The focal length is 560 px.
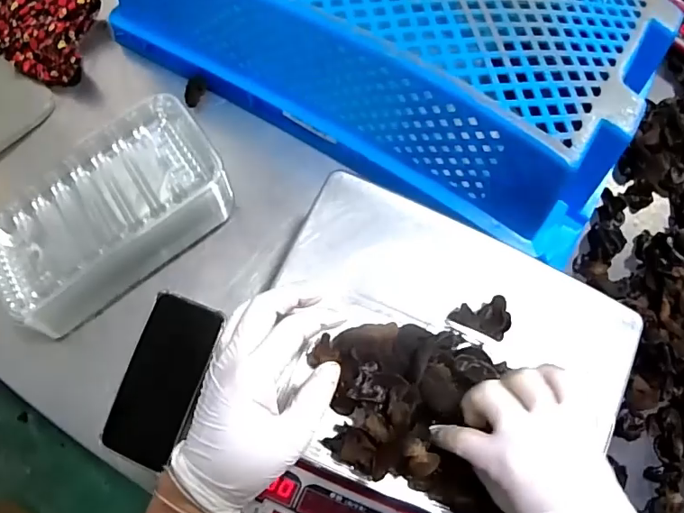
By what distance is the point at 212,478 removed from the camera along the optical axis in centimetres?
27.9

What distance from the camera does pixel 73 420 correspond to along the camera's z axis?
18.58 inches

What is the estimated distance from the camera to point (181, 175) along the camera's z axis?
1.630 feet

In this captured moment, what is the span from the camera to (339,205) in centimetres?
44.0

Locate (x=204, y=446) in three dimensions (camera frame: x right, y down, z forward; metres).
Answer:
(-0.077, 0.102, 0.287)

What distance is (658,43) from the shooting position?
484 millimetres

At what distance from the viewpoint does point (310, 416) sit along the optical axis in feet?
1.001

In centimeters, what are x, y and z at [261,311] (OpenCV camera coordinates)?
(-4.7, 3.1, 32.1)

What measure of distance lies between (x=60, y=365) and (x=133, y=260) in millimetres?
140

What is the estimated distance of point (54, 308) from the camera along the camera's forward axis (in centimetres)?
44.6

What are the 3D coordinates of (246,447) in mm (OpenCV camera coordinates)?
(-53, 102, 284)

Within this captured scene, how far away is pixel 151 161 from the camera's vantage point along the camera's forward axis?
499 millimetres

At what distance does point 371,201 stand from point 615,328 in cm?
22.6

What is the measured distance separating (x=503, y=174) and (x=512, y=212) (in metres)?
0.054

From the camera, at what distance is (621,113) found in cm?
42.8
